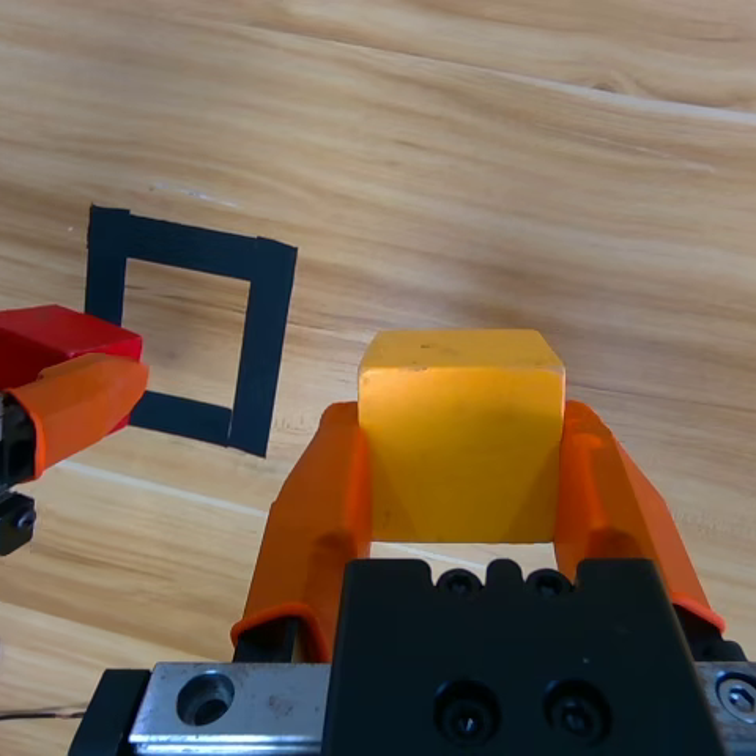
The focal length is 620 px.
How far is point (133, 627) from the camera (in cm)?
33.0
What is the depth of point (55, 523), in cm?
32.3
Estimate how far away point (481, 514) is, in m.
0.127
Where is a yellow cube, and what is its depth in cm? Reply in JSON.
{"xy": [459, 405], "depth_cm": 12.3}
